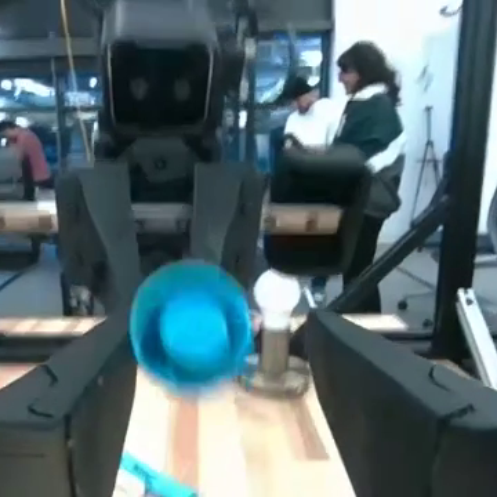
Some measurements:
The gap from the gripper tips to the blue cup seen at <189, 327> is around 1.9 centimeters.
